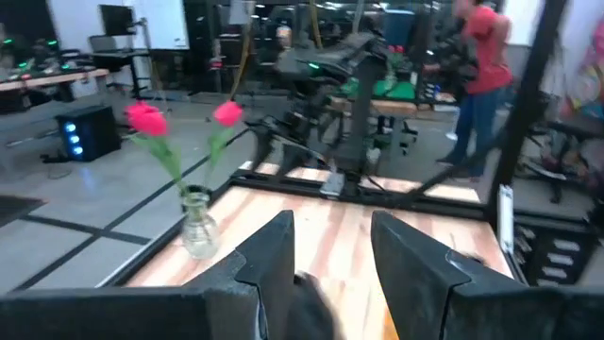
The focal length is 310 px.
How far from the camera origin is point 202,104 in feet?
17.418

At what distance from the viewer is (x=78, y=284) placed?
168.7cm

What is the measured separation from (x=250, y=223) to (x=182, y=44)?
532.1 cm

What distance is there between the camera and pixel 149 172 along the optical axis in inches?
118.46

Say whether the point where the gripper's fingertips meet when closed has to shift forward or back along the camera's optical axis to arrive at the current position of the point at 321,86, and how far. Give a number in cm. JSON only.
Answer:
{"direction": "forward", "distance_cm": 42.9}

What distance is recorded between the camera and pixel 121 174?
9.698 ft

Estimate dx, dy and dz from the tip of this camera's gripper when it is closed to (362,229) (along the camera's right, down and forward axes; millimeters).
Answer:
(131, 119, 640)

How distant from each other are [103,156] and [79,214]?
4.100 feet

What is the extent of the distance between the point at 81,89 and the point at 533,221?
170.61 inches

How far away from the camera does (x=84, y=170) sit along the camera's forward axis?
119.21 inches

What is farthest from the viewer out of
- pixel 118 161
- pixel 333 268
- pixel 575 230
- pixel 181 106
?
pixel 181 106

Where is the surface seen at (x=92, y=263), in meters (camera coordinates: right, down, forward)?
(-1.293, 0.549, 1.843)

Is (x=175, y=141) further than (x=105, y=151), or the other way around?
(x=175, y=141)

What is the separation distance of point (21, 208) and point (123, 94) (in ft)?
10.412

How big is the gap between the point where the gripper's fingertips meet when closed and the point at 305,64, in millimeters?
435

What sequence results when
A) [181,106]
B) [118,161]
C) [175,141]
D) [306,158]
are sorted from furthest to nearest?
1. [181,106]
2. [175,141]
3. [118,161]
4. [306,158]

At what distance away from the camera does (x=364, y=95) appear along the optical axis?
30.62 inches

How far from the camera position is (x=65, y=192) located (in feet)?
8.644

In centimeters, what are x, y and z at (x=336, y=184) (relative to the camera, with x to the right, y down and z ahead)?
(9.3, 3.5, 91.1)

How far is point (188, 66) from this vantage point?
5259 mm

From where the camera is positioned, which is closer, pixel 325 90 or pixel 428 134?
pixel 325 90

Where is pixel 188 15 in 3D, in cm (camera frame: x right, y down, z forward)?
(-190.3, -255.9, 493.7)

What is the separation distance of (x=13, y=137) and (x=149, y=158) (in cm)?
119.3

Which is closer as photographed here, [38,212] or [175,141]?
[38,212]

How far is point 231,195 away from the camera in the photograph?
34.99 inches

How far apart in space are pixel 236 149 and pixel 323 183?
2821mm

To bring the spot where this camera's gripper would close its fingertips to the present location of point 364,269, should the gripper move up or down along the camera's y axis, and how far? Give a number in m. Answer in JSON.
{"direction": "down", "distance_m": 0.178}
